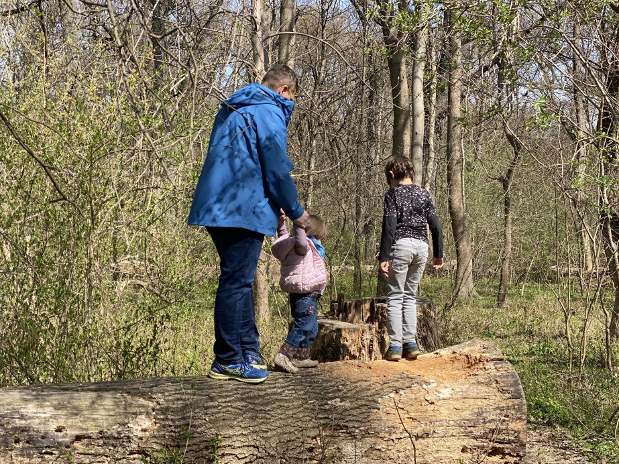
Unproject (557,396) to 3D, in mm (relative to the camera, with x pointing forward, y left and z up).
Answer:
(6702, -2329, -1545)

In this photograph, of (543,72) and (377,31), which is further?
(377,31)

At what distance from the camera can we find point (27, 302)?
5.40m

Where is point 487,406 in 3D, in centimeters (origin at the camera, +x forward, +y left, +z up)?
(439, -109, -108)

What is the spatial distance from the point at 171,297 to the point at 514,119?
14.7ft

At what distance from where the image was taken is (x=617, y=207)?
692 centimetres

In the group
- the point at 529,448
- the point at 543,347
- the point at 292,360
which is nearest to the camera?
the point at 292,360

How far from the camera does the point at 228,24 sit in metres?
7.39

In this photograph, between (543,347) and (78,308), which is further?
(543,347)

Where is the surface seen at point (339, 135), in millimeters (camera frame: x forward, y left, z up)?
(8168, -340, 1110)

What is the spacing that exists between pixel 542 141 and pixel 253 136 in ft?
13.6

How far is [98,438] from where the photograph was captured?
381 cm

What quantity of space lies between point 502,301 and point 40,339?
983 cm

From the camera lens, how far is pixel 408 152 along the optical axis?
9.93 meters

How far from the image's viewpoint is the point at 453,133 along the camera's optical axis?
47.2 feet

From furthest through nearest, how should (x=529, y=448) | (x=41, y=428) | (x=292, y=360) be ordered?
(x=529, y=448)
(x=292, y=360)
(x=41, y=428)

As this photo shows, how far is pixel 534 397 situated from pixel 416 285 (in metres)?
2.21

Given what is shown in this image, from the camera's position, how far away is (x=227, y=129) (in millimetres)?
4238

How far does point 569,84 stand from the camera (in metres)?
6.72

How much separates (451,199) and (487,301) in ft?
7.88

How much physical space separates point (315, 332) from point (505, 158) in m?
11.8

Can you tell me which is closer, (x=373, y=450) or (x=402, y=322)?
(x=373, y=450)

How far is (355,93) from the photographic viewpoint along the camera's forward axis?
1366 centimetres
